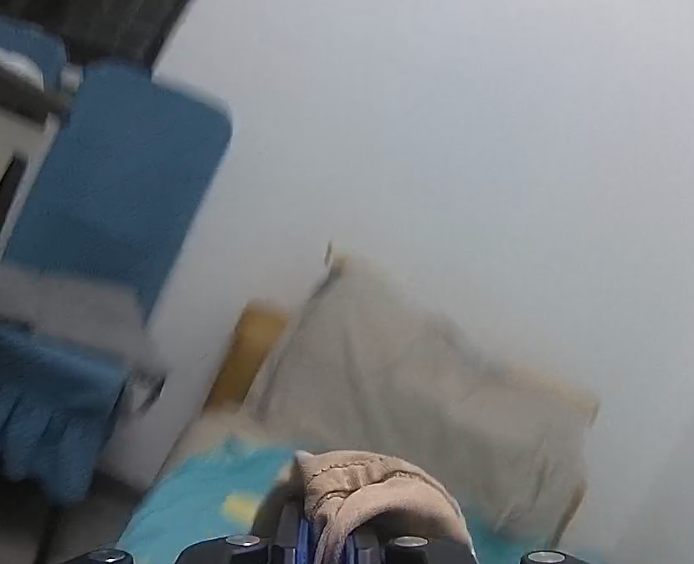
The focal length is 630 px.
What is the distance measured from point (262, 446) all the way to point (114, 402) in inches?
10.31

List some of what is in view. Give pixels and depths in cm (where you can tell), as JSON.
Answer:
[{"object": "beige pillow", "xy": [429, 368], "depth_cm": 120.4}, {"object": "tan garment", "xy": [361, 478]}, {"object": "blue chair", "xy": [120, 182], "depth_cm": 130.1}]

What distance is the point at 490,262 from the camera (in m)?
1.417

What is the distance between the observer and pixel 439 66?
4.604 ft

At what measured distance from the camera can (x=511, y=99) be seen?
55.60 inches

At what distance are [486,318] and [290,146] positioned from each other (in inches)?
23.51

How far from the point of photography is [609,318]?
4.700 ft

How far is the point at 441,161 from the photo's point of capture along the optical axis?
1.408 meters

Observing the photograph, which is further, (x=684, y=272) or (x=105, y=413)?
(x=684, y=272)

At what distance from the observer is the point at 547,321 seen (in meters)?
1.424

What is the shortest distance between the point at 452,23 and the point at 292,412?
3.211 ft

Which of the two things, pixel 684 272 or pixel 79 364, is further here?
pixel 684 272

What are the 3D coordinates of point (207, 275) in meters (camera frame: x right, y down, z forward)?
(-0.314, -0.017, 1.385)

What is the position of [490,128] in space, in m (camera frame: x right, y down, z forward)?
(0.335, -0.366, 1.412)

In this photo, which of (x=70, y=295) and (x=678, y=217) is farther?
(x=678, y=217)

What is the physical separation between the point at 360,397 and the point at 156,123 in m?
0.749

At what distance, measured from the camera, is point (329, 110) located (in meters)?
1.394

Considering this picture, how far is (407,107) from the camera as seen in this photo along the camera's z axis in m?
1.402
